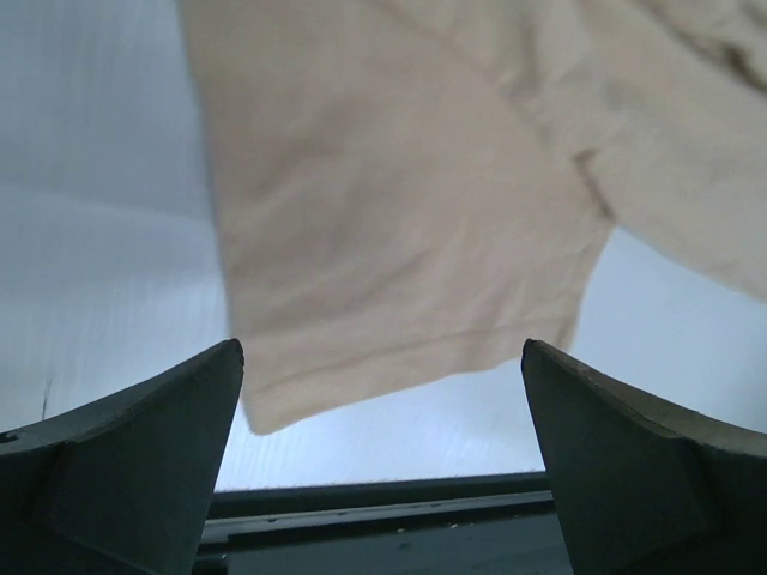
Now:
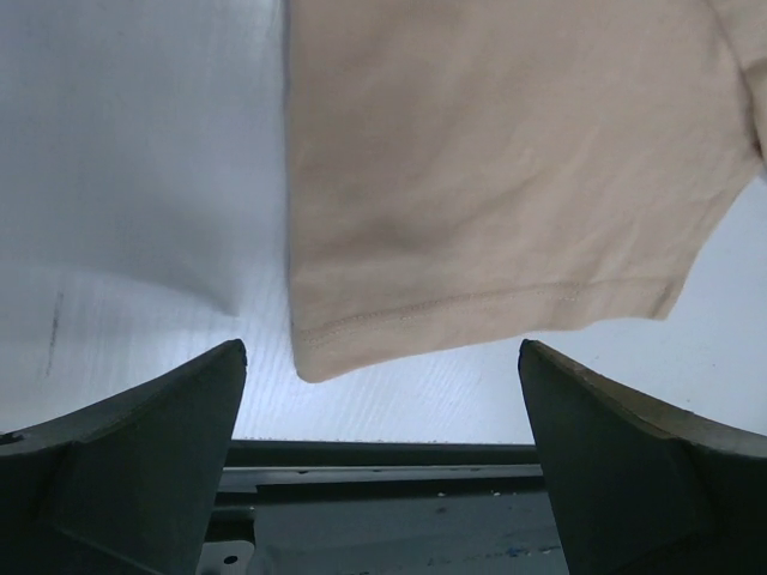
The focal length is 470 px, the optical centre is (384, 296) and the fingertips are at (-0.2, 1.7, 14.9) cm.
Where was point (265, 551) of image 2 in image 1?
out of view
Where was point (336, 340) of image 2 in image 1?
[279, 397]
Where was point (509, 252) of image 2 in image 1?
[417, 311]
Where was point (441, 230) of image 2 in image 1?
[355, 301]
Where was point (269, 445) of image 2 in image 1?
[234, 496]
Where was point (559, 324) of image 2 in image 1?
[473, 365]
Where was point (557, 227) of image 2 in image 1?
[453, 287]
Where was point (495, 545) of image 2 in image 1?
out of view
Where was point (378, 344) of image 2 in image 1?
[316, 397]
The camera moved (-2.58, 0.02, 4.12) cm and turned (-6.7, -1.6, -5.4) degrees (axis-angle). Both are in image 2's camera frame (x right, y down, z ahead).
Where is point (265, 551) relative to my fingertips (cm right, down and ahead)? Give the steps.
In image 1: out of view, so can't triangulate
Depth ≈ 23.0 cm
Right of the camera = (x - centre x) × depth / focal length = (265 - 384) × 23.0 / 470 = -5.8 cm
Down from the camera = (y - centre y) × depth / focal length = (551 - 296) × 23.0 / 470 = 12.5 cm
Offset = (right, down, depth) - fingertips = (-5.8, 12.5, 23.0) - (-0.2, 1.7, 14.9) = (-5.6, 10.8, 8.1) cm
Is that point where the fingertips would close? no
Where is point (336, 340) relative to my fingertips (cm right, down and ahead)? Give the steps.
In image 1: (279, 397)
Lens distortion: small
Corrected for the turn = (279, 397) rotated by (6.7, 1.6, 5.4) degrees = (288, 331)
Disparity in x = 288 - 336 = -48 px
Pixels from centre = 288 - 384 = -96 px
Depth = (focal length × move right - pixels from centre × move ahead) / disparity = (470 × (-2.58) - (-96) × 4.12) / (-48) = (-1212.6 - (-395.52)) / (-48) = -817.08 / (-48) = 17.0 cm
Right of the camera = (x - centre x) × depth / focal length = (336 - 384) × 17.0 / 470 = -1.7 cm
Down from the camera = (y - centre y) × depth / focal length = (340 - 296) × 17.0 / 470 = 1.6 cm
Offset = (right, down, depth) - fingertips = (-1.7, 1.6, 17.0) - (-0.2, 1.7, 14.9) = (-1.5, -0.1, 2.1) cm
Is that point where the fingertips would close? maybe
